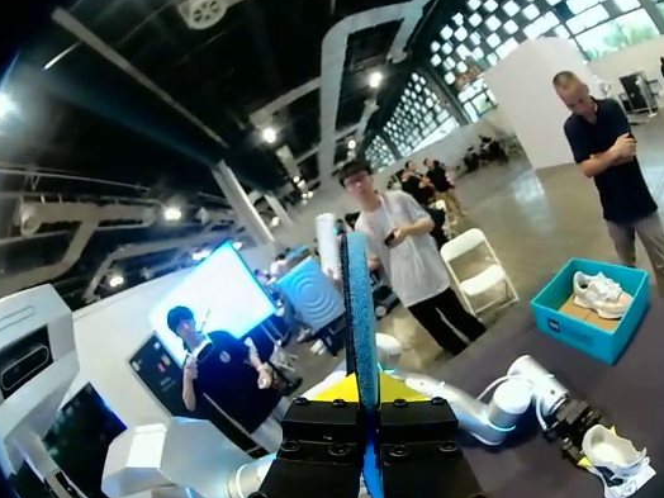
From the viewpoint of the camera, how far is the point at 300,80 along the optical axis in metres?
4.648

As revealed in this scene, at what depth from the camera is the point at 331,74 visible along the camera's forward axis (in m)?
4.775

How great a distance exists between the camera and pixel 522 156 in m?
5.302

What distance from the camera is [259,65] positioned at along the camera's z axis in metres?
3.718

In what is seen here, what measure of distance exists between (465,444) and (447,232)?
4.155m

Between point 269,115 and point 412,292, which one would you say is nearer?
point 412,292

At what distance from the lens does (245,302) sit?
195.2 cm

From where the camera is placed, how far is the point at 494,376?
0.717m

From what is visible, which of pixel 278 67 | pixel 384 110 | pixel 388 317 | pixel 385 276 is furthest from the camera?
pixel 384 110

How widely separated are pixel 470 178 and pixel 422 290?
611.2 centimetres

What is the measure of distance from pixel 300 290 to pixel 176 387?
192.4cm

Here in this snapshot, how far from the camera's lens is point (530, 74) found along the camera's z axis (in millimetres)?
3394

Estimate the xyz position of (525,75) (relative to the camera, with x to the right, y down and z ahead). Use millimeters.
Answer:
(3712, -3779, 3533)

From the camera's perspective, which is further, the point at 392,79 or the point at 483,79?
the point at 392,79

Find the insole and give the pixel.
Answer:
(356, 281)

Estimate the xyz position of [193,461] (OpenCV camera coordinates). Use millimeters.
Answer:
(-252, 338, 293)

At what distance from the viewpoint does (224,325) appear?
6.352 ft

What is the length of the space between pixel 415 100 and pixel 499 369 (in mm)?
7556
